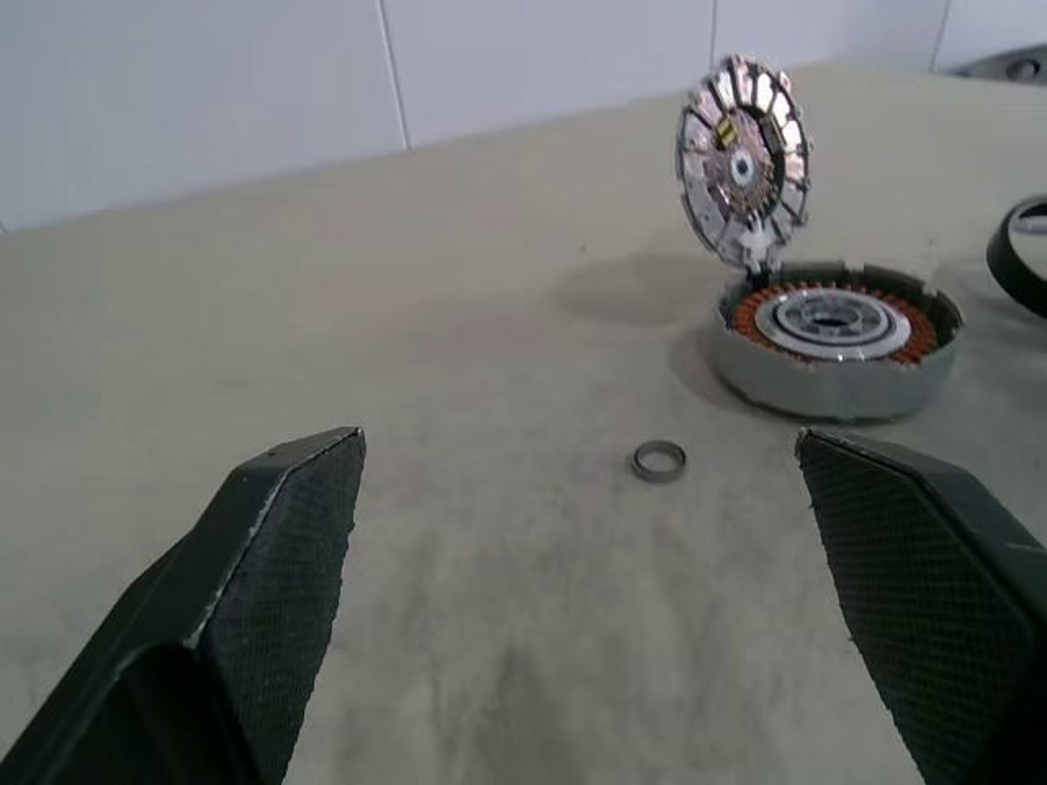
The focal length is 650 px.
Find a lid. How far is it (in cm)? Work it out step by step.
Position in the image: (743, 146)
Edges: (738, 266), (746, 59)
Size in pixels = sqrt((746 - 738)^2 + (266 - 59)^2) = 207 px
True size: about 8.6 cm
Distance from the camera = focal length * true size / size in pixels = 650 * 8.6 / 207 = 27.0 cm
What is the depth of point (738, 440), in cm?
22.8
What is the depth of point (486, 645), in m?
0.171
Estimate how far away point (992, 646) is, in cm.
6.1
